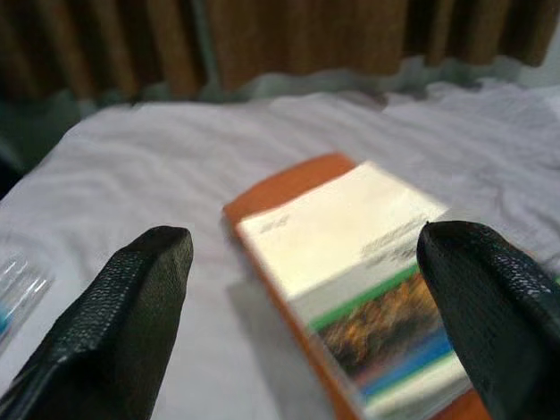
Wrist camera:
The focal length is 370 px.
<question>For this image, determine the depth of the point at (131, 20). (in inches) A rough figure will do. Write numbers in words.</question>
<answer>Thirty-five inches.</answer>
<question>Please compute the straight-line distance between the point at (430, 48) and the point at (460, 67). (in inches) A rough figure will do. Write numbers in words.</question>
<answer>Six inches.</answer>
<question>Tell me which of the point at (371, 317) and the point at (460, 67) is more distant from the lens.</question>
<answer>The point at (460, 67).</answer>
